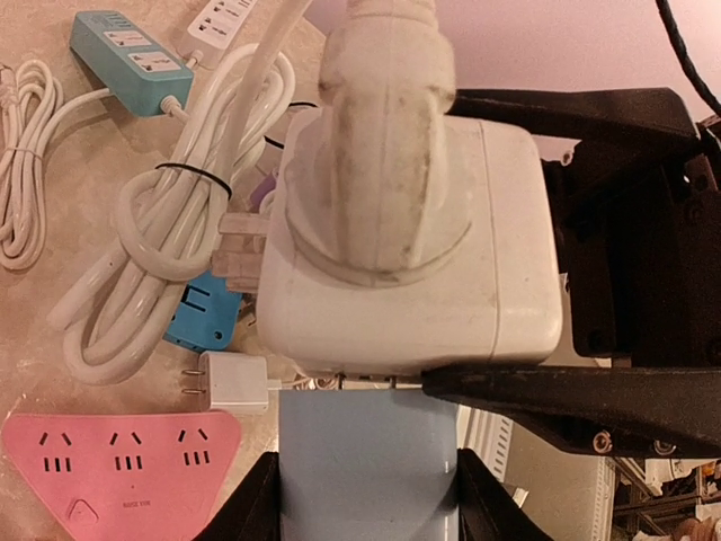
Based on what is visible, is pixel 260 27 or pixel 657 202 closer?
pixel 657 202

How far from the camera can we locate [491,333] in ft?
0.214

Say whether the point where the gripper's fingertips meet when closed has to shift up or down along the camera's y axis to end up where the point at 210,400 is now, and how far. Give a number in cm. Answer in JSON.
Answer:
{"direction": "down", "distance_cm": 3.1}

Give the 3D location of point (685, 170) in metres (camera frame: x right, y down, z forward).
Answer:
(0.097, -0.030, 0.089)

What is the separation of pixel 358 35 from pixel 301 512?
9.3 cm

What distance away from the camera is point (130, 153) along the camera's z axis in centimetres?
27.8

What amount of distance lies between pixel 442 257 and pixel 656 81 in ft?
2.277

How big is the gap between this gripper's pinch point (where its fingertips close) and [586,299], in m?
0.088

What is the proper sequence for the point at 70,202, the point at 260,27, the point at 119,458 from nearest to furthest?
1. the point at 119,458
2. the point at 70,202
3. the point at 260,27

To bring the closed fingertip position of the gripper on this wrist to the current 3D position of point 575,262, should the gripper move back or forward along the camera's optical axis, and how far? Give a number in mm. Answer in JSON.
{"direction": "forward", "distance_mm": 30}

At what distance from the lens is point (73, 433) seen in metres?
0.165

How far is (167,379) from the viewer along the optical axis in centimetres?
24.1

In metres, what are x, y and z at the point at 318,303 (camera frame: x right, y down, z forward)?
(-0.007, 0.005, 0.067)

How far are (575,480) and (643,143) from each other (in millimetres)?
652

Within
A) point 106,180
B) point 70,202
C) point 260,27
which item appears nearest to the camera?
point 70,202

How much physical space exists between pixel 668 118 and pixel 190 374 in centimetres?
29.0

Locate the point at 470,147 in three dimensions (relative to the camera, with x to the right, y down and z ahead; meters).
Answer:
(0.022, -0.025, 0.077)

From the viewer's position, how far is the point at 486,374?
0.066m

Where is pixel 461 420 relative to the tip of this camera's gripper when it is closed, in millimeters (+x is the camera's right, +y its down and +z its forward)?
(109, 114, 316)

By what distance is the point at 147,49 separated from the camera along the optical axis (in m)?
0.249

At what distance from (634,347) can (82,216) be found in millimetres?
321

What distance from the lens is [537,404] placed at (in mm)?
64

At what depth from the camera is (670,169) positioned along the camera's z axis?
9.3 cm

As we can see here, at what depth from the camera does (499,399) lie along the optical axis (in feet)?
0.213

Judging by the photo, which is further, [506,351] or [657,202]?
[657,202]

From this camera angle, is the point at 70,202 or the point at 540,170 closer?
the point at 540,170

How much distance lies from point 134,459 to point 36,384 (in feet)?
0.266
